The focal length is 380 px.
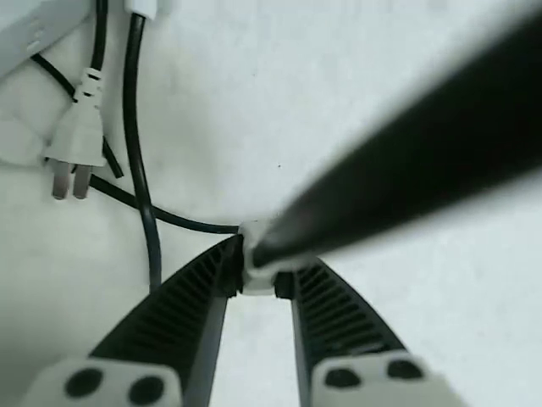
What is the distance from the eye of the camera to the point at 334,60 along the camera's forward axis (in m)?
0.175

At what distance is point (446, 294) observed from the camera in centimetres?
19.5

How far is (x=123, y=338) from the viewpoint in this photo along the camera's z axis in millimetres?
85

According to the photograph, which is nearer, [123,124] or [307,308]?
[307,308]

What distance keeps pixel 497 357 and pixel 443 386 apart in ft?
0.545

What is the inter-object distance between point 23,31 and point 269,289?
0.398 feet

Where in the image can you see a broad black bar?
(406, 143)

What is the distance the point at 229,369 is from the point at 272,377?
2.2 centimetres

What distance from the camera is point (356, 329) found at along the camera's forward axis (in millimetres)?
90

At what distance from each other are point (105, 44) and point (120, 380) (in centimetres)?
14.2

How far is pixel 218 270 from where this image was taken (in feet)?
0.373

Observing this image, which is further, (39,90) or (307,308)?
(39,90)

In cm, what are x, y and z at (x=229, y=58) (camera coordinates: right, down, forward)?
(-1.6, -6.1, 17.0)

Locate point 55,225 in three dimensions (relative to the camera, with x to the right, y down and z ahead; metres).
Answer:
(-0.094, 0.012, 0.173)

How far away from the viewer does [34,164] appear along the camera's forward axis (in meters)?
0.164

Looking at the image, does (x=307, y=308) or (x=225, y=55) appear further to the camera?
(x=225, y=55)

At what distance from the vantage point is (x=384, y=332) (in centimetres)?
8.8

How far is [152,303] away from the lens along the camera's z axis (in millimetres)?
98
